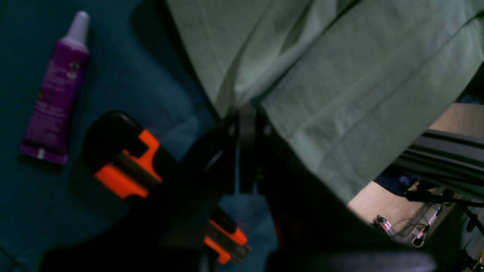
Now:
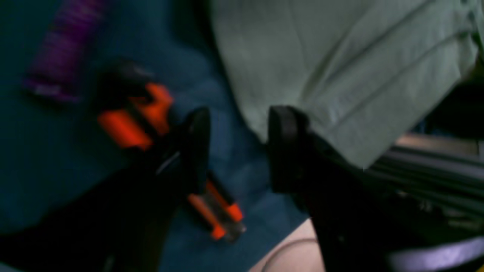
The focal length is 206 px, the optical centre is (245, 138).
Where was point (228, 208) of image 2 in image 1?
[231, 236]
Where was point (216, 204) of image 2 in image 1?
[219, 235]
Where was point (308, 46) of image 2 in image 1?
[307, 53]
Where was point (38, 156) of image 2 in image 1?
[43, 213]
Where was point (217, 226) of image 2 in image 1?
[223, 253]
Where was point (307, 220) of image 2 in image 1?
hidden
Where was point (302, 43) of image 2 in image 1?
[299, 51]
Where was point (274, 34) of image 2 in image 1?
[265, 48]
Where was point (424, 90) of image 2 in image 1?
[452, 75]
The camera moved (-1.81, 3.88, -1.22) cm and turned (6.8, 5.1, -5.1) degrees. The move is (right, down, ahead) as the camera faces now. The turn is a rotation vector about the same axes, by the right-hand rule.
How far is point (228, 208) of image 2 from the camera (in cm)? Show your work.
Same point in image 1: (231, 236)
Lens distortion: small
Corrected for the turn = (231, 236) rotated by (-6.8, -5.1, 5.1) degrees = (200, 267)
Shift in y = 267 - 208 = 59 px
Pixels from centre = 267 - 138 = 129 px
Depth = (focal length * move down - pixels from centre * move ahead) / shift = (206 * 3.88 - 129 * (-1.22)) / 59 = (799.28 - (-157.38)) / 59 = 956.66 / 59 = 16.2 cm
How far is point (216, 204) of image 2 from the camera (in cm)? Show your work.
Same point in image 1: (219, 235)
Lens distortion: small
Corrected for the turn = (219, 235) rotated by (-6.8, -5.1, 5.1) degrees = (187, 265)
Shift in y = 265 - 204 = 61 px
Pixels from centre = 265 - 138 = 127 px
Depth = (focal length * move down - pixels from centre * move ahead) / shift = (206 * 3.88 - 127 * (-1.22)) / 61 = (799.28 - (-154.94)) / 61 = 954.22 / 61 = 15.6 cm
